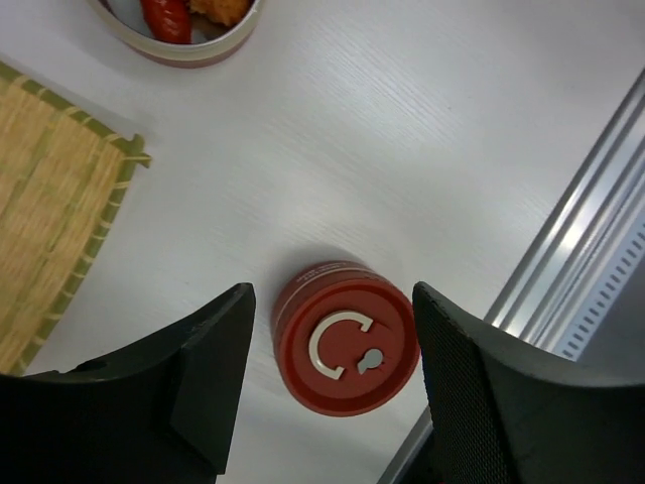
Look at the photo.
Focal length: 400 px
**Question:** Is the red round lid positioned less than 40 cm from the arm's fingertips? Yes or no?
**Answer:** yes

